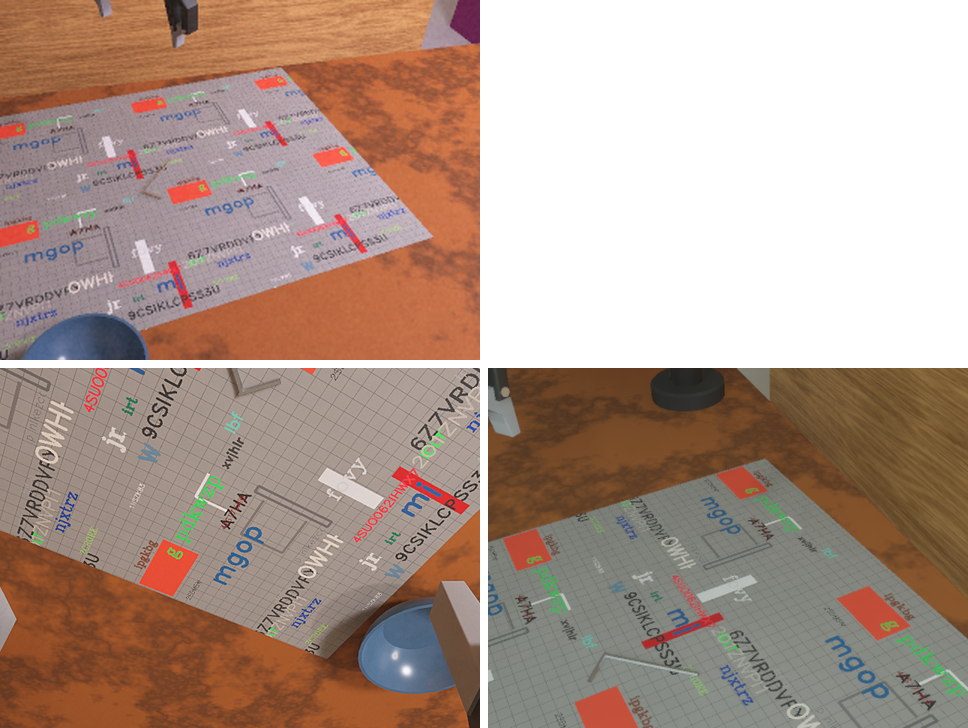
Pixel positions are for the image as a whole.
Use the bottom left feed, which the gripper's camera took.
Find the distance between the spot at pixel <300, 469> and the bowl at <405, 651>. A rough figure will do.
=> My estimate is 22 centimeters.
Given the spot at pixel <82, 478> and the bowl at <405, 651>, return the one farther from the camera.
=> The farther one is the bowl at <405, 651>.
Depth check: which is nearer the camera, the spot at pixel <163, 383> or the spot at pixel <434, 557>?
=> I'd say the spot at pixel <163, 383>.
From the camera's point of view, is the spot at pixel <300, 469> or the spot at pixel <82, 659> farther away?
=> The spot at pixel <82, 659> is more distant.
